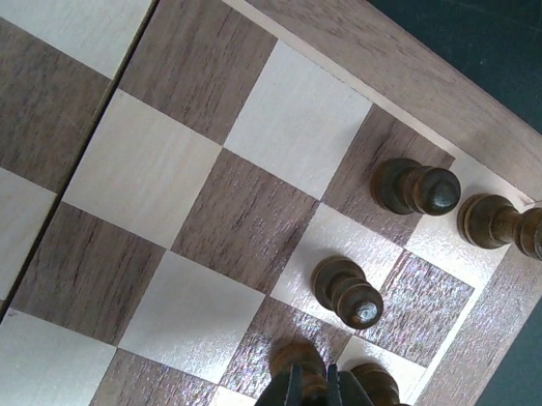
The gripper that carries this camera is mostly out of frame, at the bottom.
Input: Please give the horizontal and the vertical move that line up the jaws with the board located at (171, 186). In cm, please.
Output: left by 3.7 cm, up by 4.1 cm
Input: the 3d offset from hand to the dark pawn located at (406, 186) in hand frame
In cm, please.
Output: right by 2.2 cm, up by 4.3 cm, forward by 2.4 cm
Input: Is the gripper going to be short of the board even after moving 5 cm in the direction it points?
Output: no
